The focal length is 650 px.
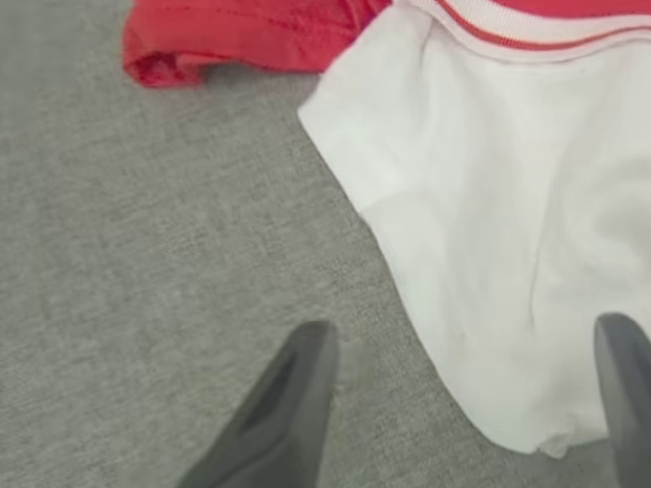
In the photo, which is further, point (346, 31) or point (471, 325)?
point (346, 31)

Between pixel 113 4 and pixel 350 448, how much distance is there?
6.50 inches

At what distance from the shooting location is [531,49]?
178 mm

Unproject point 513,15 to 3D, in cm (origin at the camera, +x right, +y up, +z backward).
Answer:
(5.3, 6.6, -18.3)

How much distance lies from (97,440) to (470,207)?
10.4cm

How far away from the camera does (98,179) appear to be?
0.654ft

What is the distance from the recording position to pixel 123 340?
0.573 ft

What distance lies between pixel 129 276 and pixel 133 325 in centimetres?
1.4

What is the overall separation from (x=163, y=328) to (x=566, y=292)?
0.326 feet

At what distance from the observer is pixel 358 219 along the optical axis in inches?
6.96

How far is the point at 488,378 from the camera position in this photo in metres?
0.145

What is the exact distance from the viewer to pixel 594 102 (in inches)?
6.17

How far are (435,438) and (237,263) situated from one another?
6.8cm

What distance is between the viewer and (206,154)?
0.196 m

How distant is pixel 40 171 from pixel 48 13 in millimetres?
64

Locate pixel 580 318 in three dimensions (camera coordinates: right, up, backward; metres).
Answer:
(0.057, -0.017, -0.139)

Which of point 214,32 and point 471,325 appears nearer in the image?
point 471,325

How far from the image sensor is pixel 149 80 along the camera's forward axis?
8.24 inches

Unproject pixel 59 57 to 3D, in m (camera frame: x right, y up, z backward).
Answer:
(-0.079, 0.057, -0.227)

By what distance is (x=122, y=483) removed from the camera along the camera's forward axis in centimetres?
15.9

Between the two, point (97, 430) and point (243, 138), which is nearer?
point (97, 430)
